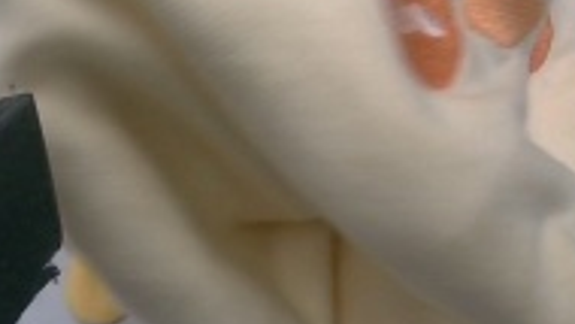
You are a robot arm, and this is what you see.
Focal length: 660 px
the fabric at pixel [367, 192] distance to camera (cm): 11
camera range to the spot at [292, 98] (cm): 10
deeper of the spot at [552, 116] and the spot at [22, 125]: spot at [552, 116]
which farther the spot at [337, 110] vs the spot at [376, 295]: spot at [376, 295]
depth of the spot at [234, 264] (cm): 13
depth reading for the spot at [77, 80] (cm): 9
